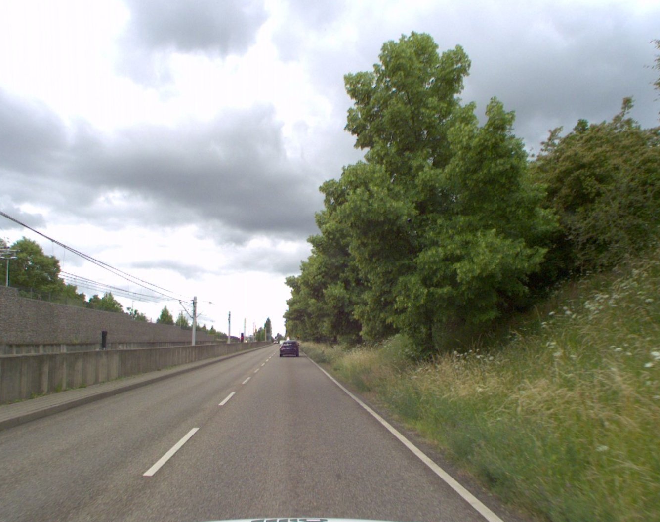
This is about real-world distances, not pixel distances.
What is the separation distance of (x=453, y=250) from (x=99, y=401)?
9.67m

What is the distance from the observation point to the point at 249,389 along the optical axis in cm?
1440

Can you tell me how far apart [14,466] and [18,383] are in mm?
5413

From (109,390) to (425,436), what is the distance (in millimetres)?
9684

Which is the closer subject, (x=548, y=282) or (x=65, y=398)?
(x=65, y=398)

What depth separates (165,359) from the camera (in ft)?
73.2

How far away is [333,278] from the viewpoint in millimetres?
28661

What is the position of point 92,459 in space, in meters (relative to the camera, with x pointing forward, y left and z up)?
(5.68, 3.11, -2.54)

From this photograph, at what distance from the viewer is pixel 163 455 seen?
19.4 feet

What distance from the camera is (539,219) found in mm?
14857

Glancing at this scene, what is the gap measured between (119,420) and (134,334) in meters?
40.8

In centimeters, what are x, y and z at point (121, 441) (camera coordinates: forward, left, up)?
(673, 321, -271)

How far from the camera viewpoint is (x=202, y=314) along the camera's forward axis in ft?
173

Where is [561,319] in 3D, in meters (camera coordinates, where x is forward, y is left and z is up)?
(12.19, -5.55, -1.46)

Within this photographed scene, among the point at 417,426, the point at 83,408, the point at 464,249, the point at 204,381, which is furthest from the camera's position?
the point at 204,381

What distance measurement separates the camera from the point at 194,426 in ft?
26.3

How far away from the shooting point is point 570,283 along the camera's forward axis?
52.0 ft

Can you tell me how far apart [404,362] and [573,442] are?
1147cm

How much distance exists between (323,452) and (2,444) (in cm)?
491

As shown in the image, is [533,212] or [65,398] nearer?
[65,398]

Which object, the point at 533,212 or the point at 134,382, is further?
the point at 134,382

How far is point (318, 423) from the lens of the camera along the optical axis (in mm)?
8419

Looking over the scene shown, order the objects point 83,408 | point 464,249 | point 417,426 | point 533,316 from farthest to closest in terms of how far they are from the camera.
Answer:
point 533,316
point 464,249
point 83,408
point 417,426
